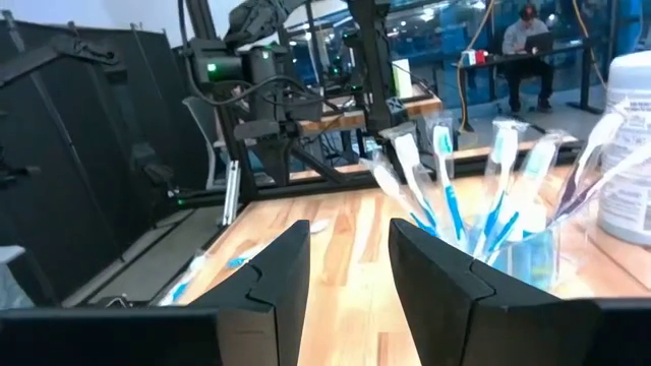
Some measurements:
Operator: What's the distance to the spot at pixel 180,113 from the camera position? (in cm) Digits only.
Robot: 336.6
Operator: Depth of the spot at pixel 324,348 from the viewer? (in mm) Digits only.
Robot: 342
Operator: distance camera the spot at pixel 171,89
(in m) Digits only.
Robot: 3.282
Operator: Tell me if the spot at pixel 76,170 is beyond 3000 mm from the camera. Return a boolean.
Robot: False
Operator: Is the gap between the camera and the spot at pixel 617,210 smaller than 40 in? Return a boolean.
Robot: True
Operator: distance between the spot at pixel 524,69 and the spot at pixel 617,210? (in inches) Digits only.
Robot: 177.9
